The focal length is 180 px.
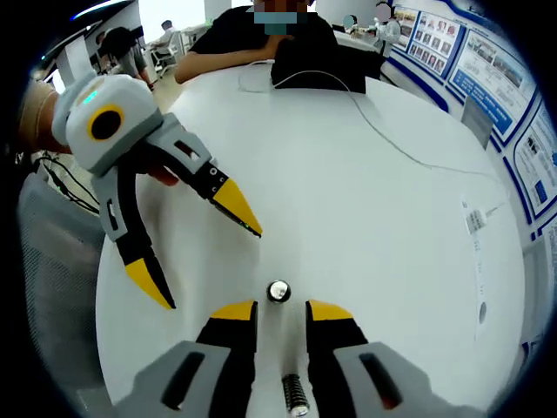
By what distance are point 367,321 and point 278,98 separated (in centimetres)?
36.9

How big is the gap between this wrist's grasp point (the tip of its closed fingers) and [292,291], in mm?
33

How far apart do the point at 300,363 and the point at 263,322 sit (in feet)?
0.18

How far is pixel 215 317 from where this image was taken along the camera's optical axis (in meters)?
0.08

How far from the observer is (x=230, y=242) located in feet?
0.57

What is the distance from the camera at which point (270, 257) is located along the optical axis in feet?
0.56

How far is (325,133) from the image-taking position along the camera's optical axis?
0.25 meters

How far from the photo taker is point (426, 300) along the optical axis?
150mm

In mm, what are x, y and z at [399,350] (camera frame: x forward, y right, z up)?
(126, 127, -147)

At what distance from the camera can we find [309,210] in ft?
0.64

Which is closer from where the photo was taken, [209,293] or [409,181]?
[209,293]

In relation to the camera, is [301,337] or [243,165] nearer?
[301,337]

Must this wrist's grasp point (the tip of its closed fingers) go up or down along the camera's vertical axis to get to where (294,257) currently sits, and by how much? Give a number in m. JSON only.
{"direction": "up", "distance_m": 0.021}

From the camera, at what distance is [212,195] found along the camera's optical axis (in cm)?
12.8

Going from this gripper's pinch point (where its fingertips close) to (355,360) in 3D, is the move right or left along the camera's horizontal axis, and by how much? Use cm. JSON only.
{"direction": "right", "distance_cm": 2.1}

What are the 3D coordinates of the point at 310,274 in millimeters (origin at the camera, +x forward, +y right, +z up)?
(164, 27, -56)

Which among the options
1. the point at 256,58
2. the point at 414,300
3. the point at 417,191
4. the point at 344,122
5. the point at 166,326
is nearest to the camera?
the point at 166,326

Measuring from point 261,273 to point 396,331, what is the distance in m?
0.16

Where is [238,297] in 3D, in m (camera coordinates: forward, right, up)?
(0.151, -0.039, -0.075)

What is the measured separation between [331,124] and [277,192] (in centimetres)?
16.2

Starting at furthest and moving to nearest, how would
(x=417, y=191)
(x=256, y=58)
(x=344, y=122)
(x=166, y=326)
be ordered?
(x=256, y=58)
(x=344, y=122)
(x=417, y=191)
(x=166, y=326)

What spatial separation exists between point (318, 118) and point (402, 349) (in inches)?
13.66

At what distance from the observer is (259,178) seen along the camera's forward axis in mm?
209

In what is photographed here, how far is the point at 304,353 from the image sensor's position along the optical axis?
5.12 inches

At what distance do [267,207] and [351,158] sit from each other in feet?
0.45

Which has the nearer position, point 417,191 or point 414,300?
point 414,300

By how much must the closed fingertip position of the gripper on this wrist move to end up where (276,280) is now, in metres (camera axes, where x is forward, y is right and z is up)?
(0.030, -0.009, 0.003)
